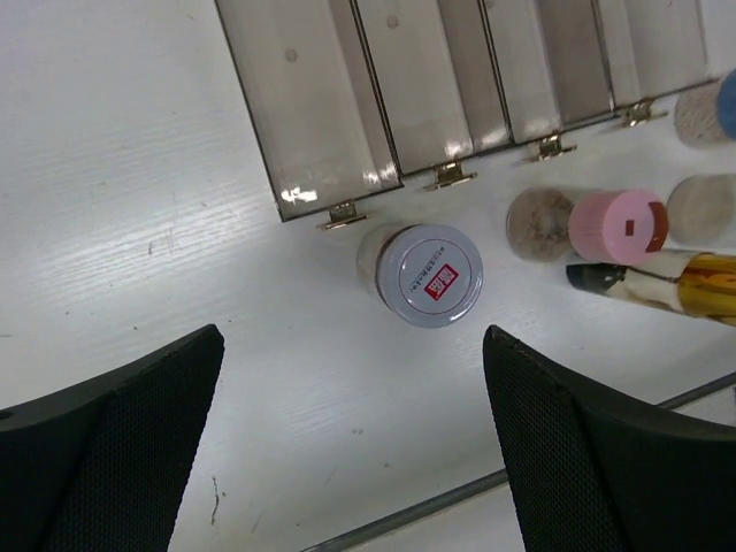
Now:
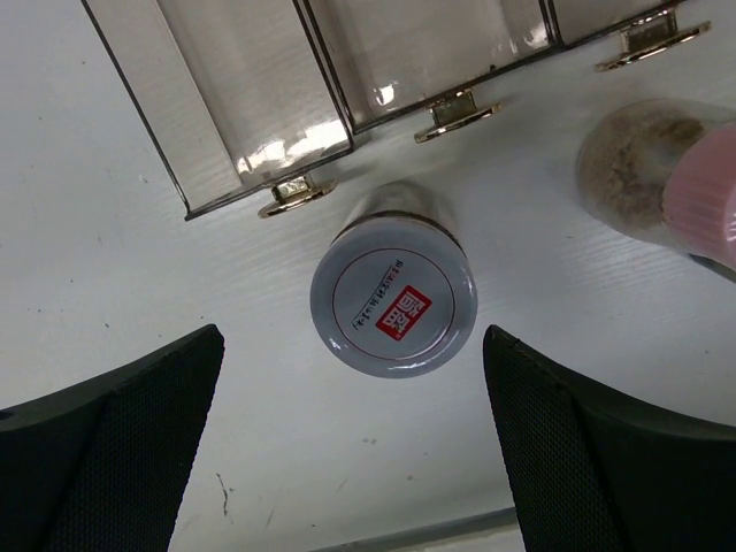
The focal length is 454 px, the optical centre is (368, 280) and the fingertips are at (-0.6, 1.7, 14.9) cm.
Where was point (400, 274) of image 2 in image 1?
[442, 256]
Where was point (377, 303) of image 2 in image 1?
[426, 274]
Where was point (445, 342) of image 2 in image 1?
[462, 304]
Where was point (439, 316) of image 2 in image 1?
[461, 285]
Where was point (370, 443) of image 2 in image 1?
[358, 434]
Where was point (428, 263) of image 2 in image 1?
[458, 250]
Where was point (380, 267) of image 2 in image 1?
[429, 251]
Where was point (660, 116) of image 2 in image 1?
[551, 194]
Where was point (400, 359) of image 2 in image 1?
[437, 313]
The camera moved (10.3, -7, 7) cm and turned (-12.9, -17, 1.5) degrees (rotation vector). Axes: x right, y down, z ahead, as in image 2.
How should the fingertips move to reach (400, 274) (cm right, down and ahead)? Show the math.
In image 1: (442, 256)
Lens distortion: small
With the camera's turn undone = (442, 256) rotated by (12.9, 17, -1.5) degrees = (597, 137)
Shift in x = 597 - 400 = 197 px
Pixels from centre = 597 - 368 = 229 px
Depth = (focal length × move right - pixels from centre × move ahead) / shift = (454 × 10.3 - 229 × 7) / 197 = (4676.2 - 1603) / 197 = 3073.2 / 197 = 15.6 cm
Right of the camera = (x - centre x) × depth / focal length = (400 - 368) × 15.6 / 454 = 1.1 cm
Down from the camera = (y - centre y) × depth / focal length = (274 - 280) × 15.6 / 454 = -0.2 cm
From the fingertips = (right, down, depth) - fingertips = (1.1, -0.2, 15.6) - (-0.6, 1.7, 14.9) = (1.7, -1.9, 0.7) cm
Between the fingers? no
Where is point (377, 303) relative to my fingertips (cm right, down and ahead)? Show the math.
In image 1: (426, 274)
Lens distortion: small
With the camera's turn undone = (426, 274) rotated by (12.9, 17, -1.5) degrees = (576, 160)
Shift in x = 576 - 377 = 199 px
Pixels from centre = 576 - 368 = 208 px
Depth = (focal length × move right - pixels from centre × move ahead) / shift = (454 × 10.3 - 208 × 7) / 199 = (4676.2 - 1456) / 199 = 3220.2 / 199 = 16.2 cm
Right of the camera = (x - centre x) × depth / focal length = (377 - 368) × 16.2 / 454 = 0.3 cm
Down from the camera = (y - centre y) × depth / focal length = (303 - 280) × 16.2 / 454 = 0.8 cm
From the fingertips = (right, down, depth) - fingertips = (0.3, 0.8, 16.2) - (-0.6, 1.7, 14.9) = (0.9, -0.9, 1.3) cm
Between the fingers? maybe
